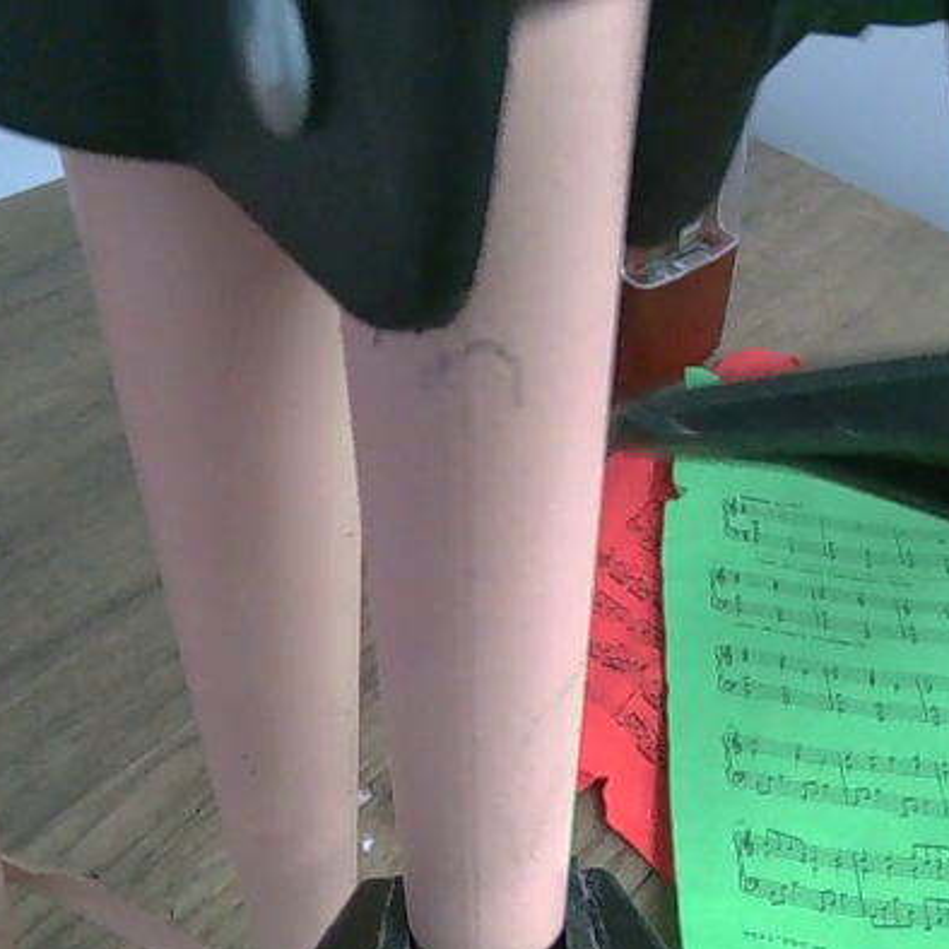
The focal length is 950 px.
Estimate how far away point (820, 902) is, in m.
0.33
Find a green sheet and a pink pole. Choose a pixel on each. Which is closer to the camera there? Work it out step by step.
Green sheet: at (935, 817), depth ≈ 35.6 cm
Pink pole: at (480, 415), depth ≈ 4.8 cm
Depths: 4.8 < 35.6
Closer to the camera: pink pole
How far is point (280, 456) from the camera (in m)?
0.07
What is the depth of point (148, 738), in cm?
34.7
